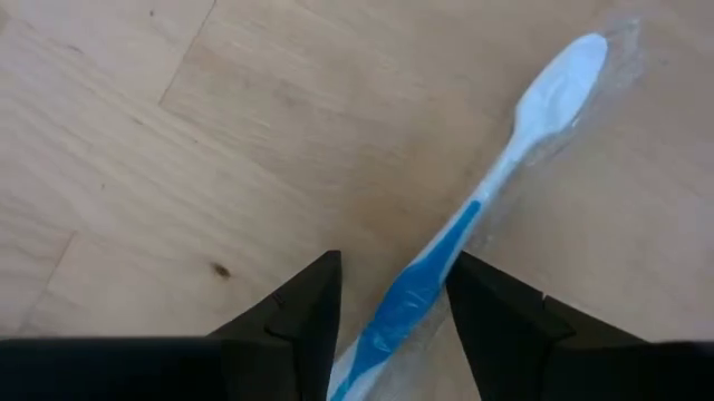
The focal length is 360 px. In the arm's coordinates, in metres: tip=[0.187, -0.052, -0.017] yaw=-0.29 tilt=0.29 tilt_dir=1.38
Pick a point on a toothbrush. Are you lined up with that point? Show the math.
Toothbrush: pixel (469, 223)
Going straight down, the gripper lands at: (393, 262)
Error right in the picture: about 0.021 m
Error up in the picture: about 0.013 m
Picture right, in the arm's axes = (cos(yaw), sin(yaw)) = (cos(-0.29), sin(-0.29)) = (0.958, -0.286)
Picture up, in the arm's axes = (-sin(yaw), cos(yaw)) = (0.286, 0.958)
Move = error right * picture right + error up * picture up = 0.021 * (0.958, -0.286) + 0.013 * (0.286, 0.958) = (0.024, 0.006) m
Goal = tip + move = (0.187, -0.052) + (0.024, 0.006) = (0.211, -0.046) m
Length of the move = sqrt(0.024^2 + 0.006^2) = 0.025 m
Lined up (within 0.02 m)? 0.025 >= 0.02, so no
